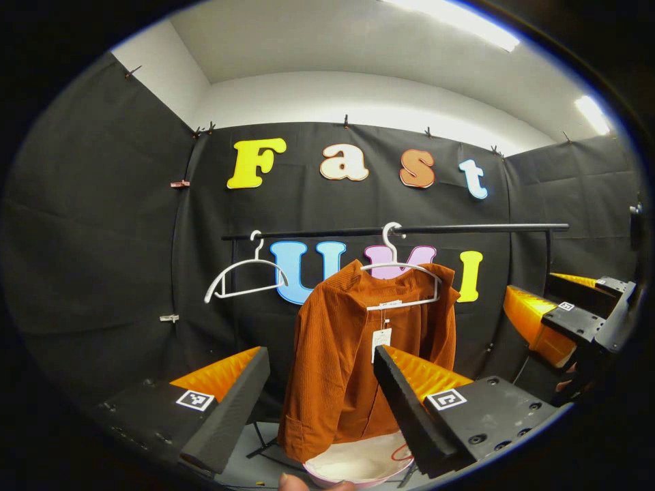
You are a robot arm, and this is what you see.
Does the spot at (275,383) lie farther from the camera than the rail near (403,230)?
1: Yes 2: No

1

Depth to the spot at (345,242), please.
1: 38 in 2: 83 in

1

what depth is the spot at (391,186) at
1: 62 in 2: 148 in 3: 96 in 4: 40 in

4

Nearer to camera: the spot at (221,171), or the spot at (413,374)?
1: the spot at (221,171) 2: the spot at (413,374)

2

Can you estimate how far the spot at (275,383) is from the rail near (403,230)?
1: 192 in 2: 41 in 3: 416 in 4: 88 in

2

Tell me how far into the scene the spot at (419,262) sits, measured from the camera.
1: 37 in 2: 108 in 3: 183 in 4: 63 in

1

how far is the spot at (256,174) from the spot at (345,242) in real life
1: 14 in 2: 23 in 3: 9 in 4: 37 in

2

